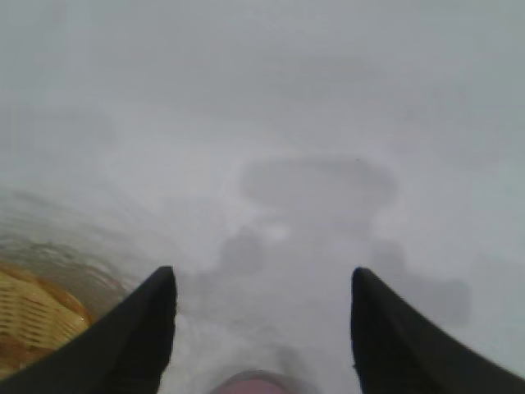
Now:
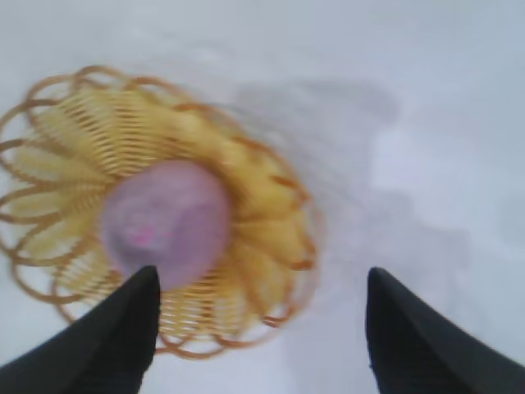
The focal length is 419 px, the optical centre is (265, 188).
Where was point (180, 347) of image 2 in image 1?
out of view
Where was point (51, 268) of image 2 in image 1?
out of view
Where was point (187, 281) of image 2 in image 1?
out of view
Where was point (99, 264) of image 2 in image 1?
out of view
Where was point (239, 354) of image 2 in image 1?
out of view
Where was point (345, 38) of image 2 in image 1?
[142, 174]
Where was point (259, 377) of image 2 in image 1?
out of view
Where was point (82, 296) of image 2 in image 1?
out of view
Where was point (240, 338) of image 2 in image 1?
out of view
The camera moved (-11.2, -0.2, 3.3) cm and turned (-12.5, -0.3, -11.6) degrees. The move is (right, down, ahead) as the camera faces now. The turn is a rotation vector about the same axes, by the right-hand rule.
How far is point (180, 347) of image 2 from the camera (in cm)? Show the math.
Same point in image 1: out of view, so can't triangulate
Estimated depth ≈ 23.9 cm
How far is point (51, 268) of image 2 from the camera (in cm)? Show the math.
Same point in image 1: out of view, so can't triangulate
Estimated depth ≈ 24.5 cm
